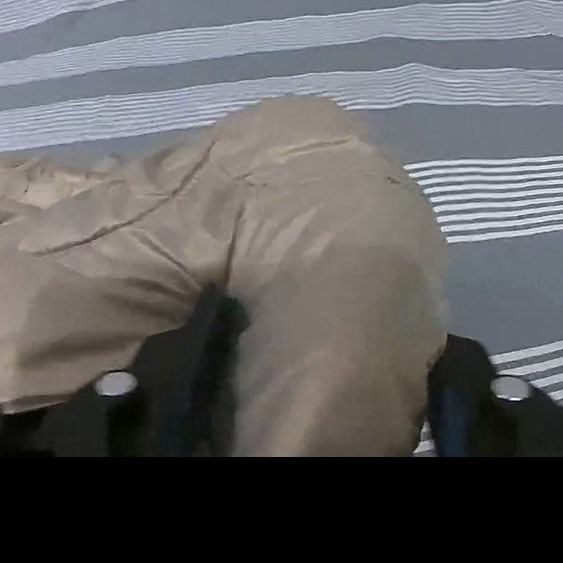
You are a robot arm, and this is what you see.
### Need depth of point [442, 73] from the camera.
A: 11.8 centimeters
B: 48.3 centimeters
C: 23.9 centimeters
B

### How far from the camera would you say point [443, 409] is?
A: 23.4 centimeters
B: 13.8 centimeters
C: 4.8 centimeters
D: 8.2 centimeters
D

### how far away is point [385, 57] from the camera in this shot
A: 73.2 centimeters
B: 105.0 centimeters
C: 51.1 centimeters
C

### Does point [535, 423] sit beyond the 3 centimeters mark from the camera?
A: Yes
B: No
A

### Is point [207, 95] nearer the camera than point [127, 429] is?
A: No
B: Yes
A

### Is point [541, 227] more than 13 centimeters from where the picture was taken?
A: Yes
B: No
A

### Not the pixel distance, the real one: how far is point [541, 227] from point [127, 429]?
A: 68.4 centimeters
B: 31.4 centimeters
B

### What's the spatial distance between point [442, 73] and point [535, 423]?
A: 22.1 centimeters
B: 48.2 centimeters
B

